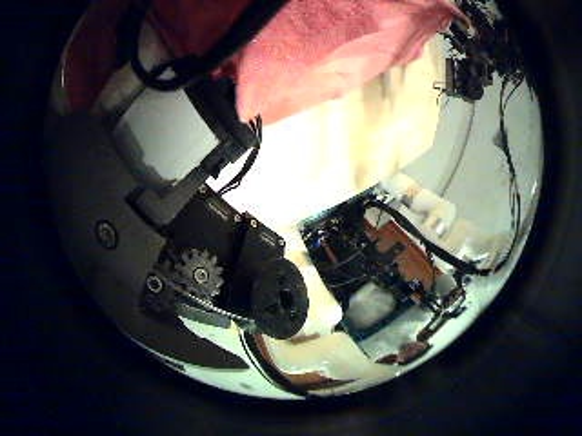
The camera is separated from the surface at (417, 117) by 36 centimeters.
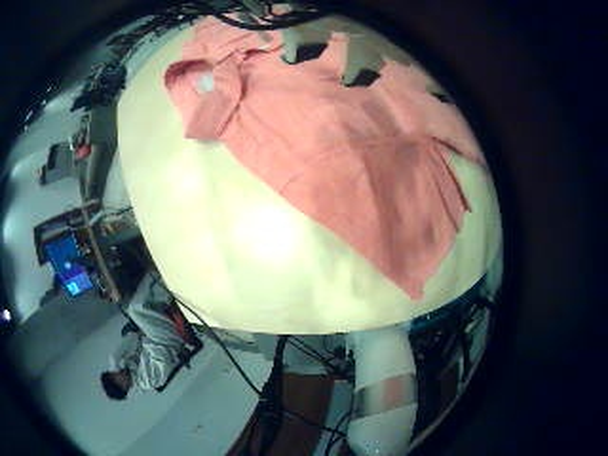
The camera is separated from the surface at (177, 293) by 32 centimeters.
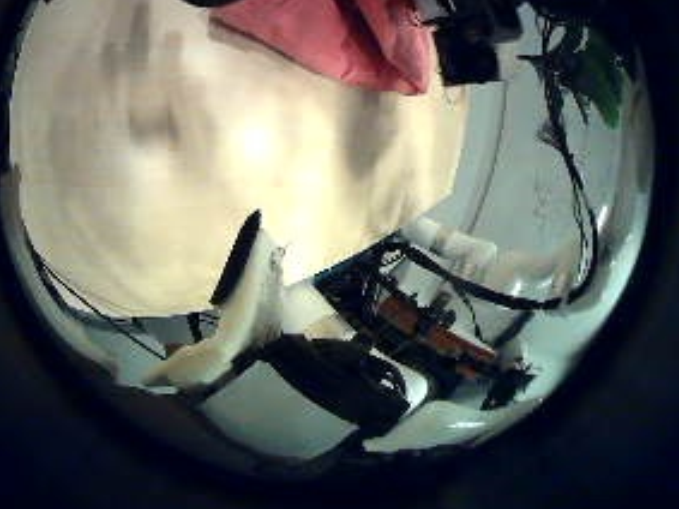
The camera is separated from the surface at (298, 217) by 24 centimeters.
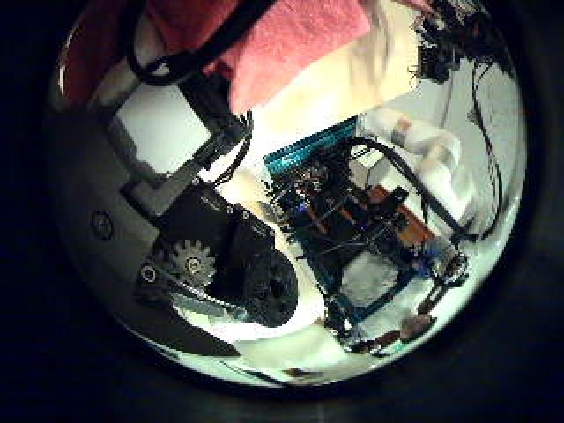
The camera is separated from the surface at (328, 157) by 42 centimeters.
